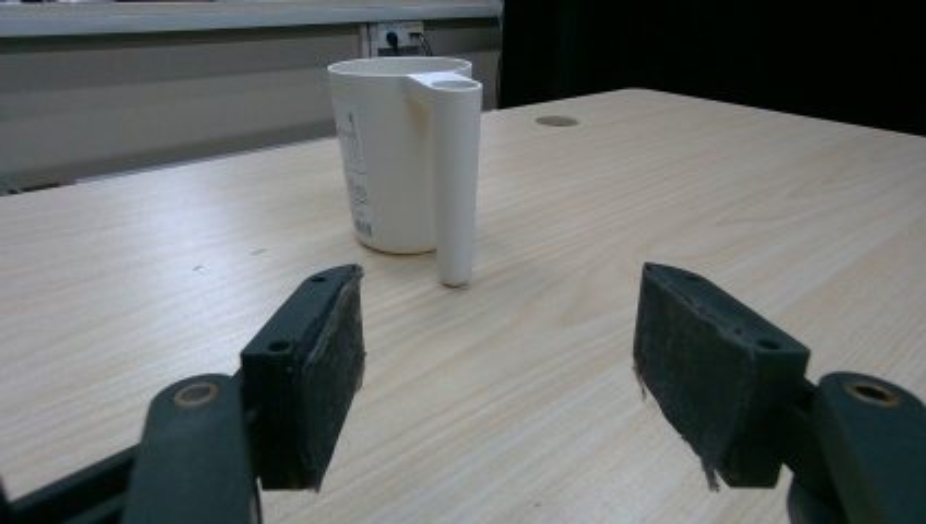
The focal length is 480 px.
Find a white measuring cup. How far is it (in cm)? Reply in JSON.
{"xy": [400, 153], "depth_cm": 23.3}
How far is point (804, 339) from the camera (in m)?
0.20
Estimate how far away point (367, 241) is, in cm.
27.1
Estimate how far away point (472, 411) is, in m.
0.17
